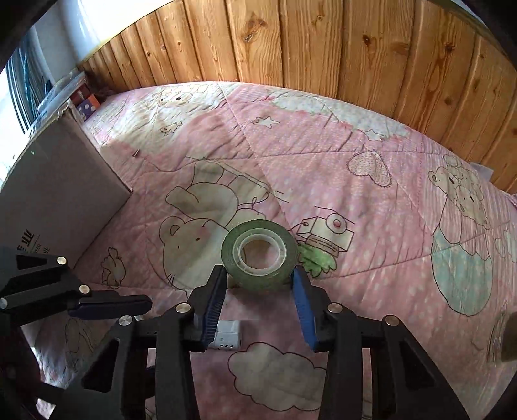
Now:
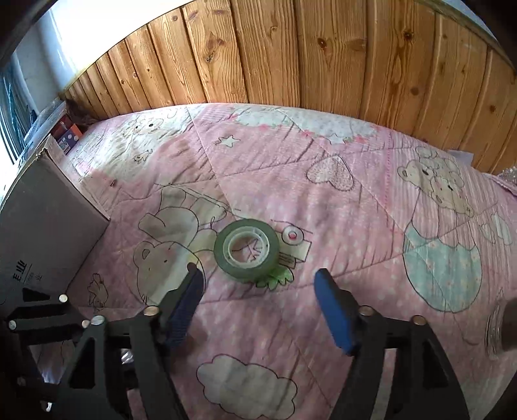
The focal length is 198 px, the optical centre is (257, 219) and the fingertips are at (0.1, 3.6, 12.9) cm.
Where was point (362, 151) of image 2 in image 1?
[397, 151]
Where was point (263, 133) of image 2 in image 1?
[302, 119]
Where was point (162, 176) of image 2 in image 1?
[195, 150]
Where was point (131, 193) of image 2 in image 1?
[158, 164]
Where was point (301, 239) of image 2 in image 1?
[344, 229]
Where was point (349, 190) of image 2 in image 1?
[387, 187]
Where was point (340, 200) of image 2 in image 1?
[379, 195]
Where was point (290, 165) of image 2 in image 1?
[331, 154]
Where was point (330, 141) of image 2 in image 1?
[368, 136]
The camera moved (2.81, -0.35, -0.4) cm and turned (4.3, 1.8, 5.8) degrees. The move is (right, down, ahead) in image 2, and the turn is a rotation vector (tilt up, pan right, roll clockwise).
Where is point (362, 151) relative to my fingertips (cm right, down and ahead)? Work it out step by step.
Match in image 1: (397, 151)
Lens distortion: too large to triangulate
Depth by eye ≈ 17.2 cm
Right of the camera ≈ 10.6 cm
Down from the camera ≈ -6.8 cm
Offset = (right, down, depth) - fingertips = (10.6, -6.8, 17.2) - (0.1, 3.6, 12.9) = (10.5, -10.4, 4.3) cm
Is that point where the fingertips would close? no
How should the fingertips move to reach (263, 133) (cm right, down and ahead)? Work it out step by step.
Match in image 1: (302, 119)
Lens distortion: too large to triangulate
Depth by eye ≈ 22.4 cm
Right of the camera ≈ 0.7 cm
Down from the camera ≈ -10.4 cm
Offset = (right, down, depth) - fingertips = (0.7, -10.4, 22.4) - (0.1, 3.6, 12.9) = (0.6, -14.0, 9.5) cm
Is that point where the fingertips would close? no
